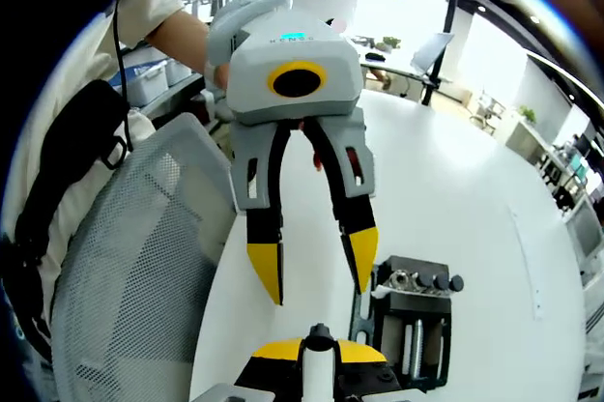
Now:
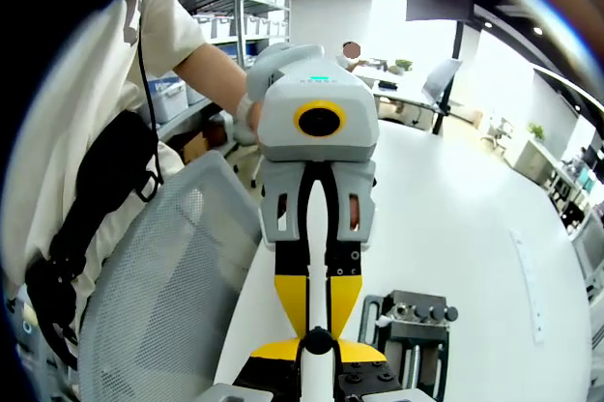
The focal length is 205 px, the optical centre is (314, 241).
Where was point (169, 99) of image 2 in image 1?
[148, 81]
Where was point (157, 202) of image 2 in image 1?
[125, 170]
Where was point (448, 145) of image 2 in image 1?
[439, 117]
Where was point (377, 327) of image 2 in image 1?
[373, 299]
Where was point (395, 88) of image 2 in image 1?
[383, 59]
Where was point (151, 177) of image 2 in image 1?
[118, 143]
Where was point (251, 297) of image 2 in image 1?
[230, 270]
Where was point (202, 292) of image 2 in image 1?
[177, 268]
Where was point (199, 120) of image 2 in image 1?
[179, 101]
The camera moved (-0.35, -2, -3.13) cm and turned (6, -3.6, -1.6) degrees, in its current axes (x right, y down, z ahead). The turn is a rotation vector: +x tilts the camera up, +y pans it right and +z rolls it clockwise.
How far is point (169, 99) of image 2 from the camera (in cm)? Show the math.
Match in image 1: (148, 81)
Lens distortion: too large to triangulate
Depth by eye ≈ 80.7 cm
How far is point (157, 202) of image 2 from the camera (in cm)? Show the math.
Match in image 1: (125, 170)
Lens distortion: too large to triangulate
Depth by eye ≈ 19.8 cm
